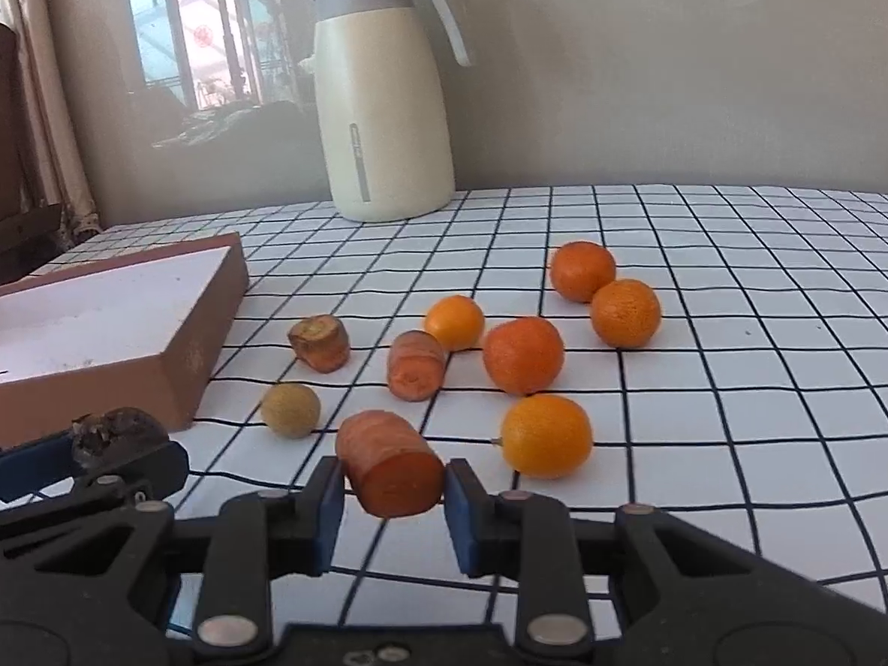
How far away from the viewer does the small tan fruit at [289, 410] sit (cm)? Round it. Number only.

26

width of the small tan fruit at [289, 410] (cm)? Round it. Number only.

3

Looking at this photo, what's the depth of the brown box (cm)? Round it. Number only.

40

